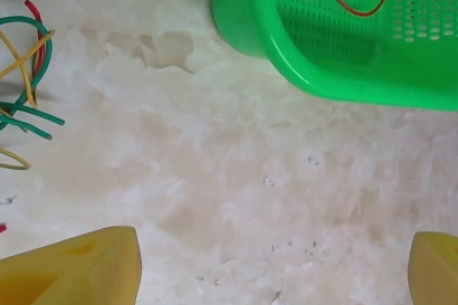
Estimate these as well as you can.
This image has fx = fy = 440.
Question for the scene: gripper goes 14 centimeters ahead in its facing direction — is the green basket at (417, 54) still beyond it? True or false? true
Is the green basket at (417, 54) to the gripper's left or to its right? right
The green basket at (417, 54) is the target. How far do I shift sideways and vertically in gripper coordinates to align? right by 13.3 centimeters; down by 7.7 centimeters
